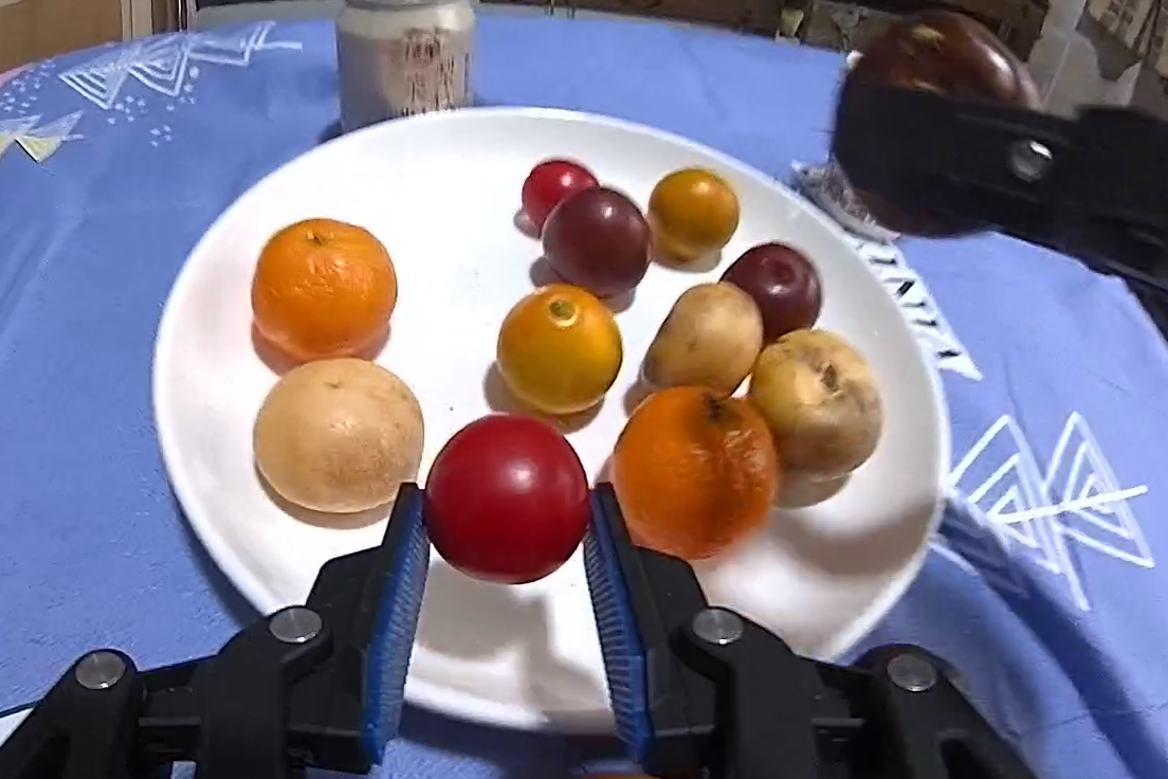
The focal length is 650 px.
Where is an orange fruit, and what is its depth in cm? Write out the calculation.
Pixel: (322, 299)
Opposite edges: (252, 290), (396, 290)
Apparent size = 396 - 252 = 144 px
Actual size ≈ 4.5 cm
Distance = focal length * actual size / apparent size = 650 * 4.5 / 144 = 20.3 cm
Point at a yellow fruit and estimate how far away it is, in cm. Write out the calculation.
Pixel: (557, 346)
Opposite edges: (559, 284), (559, 414)
Apparent size = 414 - 284 = 130 px
Actual size ≈ 3.8 cm
Distance = focal length * actual size / apparent size = 650 * 3.8 / 130 = 19.0 cm
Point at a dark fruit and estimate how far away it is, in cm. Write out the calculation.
Pixel: (598, 240)
Opposite edges: (549, 217), (650, 262)
Apparent size = sqrt((650 - 549)^2 + (262 - 217)^2) = 111 px
Actual size ≈ 3.9 cm
Distance = focal length * actual size / apparent size = 650 * 3.9 / 111 = 22.8 cm
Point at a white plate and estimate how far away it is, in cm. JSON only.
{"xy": [434, 183], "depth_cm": 27.2}
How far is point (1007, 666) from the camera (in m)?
0.15
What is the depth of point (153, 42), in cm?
40.5
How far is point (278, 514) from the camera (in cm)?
16.2
